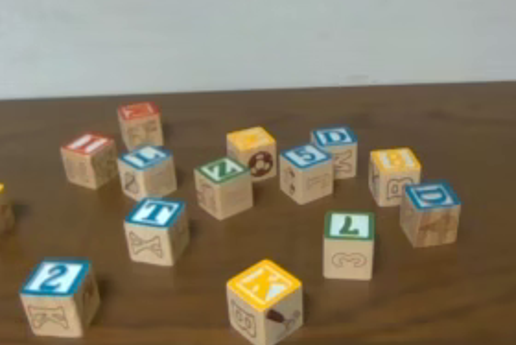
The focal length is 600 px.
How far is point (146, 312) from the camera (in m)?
0.34
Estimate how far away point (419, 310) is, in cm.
34.3
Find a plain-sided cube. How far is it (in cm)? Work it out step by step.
Position in the image: (262, 290)
Endpoints: (233, 324), (299, 280)
Span in pixels = sqrt((299 - 233)^2 + (324 - 280)^2) = 79 px
Real span: about 4.4 cm
Distance = focal length * real span / span in pixels = 600 * 4.4 / 79 = 33.4 cm
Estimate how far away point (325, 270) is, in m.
0.37
